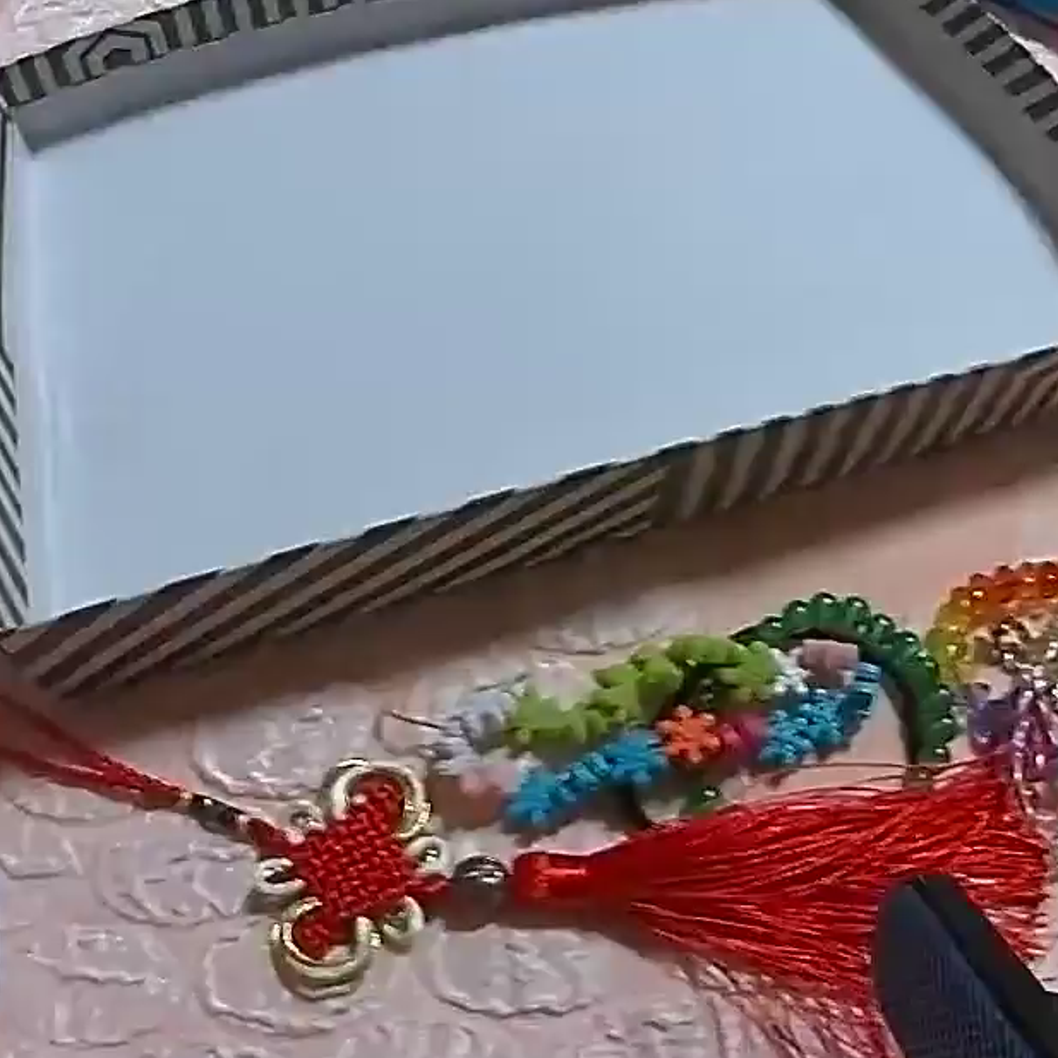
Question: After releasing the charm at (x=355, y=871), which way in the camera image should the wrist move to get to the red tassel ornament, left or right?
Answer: Right.

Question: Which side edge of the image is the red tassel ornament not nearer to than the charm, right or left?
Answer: Left.

